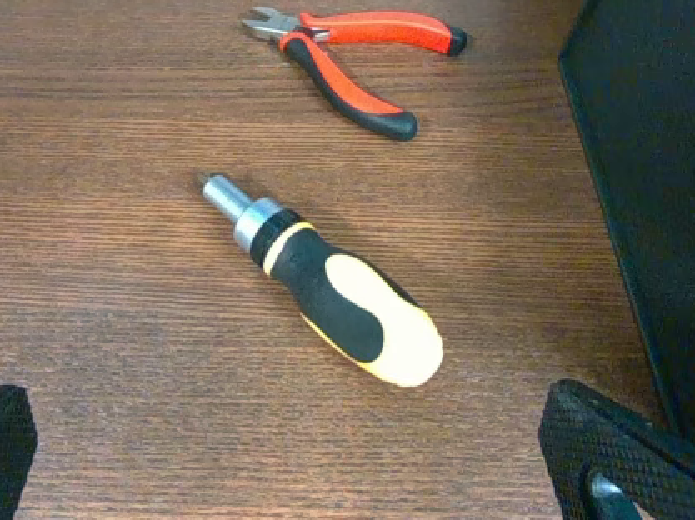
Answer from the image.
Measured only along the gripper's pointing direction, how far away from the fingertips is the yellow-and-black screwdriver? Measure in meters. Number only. 0.072
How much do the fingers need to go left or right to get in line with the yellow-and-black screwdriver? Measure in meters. 0.023 to the right
